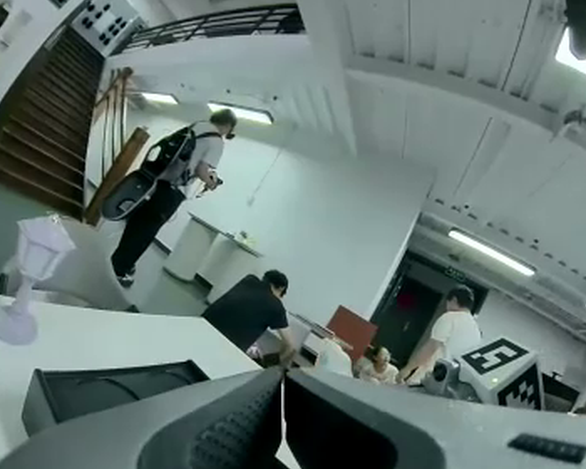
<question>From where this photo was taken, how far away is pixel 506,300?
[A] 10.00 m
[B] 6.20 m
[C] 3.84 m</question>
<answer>C</answer>
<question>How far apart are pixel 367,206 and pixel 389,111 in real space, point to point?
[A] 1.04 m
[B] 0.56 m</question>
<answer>A</answer>
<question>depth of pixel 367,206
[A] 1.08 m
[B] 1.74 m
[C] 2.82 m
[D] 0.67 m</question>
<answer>C</answer>
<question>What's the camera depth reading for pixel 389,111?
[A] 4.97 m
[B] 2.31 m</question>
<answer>B</answer>
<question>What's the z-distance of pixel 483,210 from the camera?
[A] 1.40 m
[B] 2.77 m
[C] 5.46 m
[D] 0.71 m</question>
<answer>B</answer>
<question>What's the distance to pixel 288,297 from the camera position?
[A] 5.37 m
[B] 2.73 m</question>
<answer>B</answer>
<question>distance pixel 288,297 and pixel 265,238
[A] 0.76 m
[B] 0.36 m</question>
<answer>A</answer>
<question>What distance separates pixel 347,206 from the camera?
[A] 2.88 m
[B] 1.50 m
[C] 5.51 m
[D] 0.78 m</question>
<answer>A</answer>
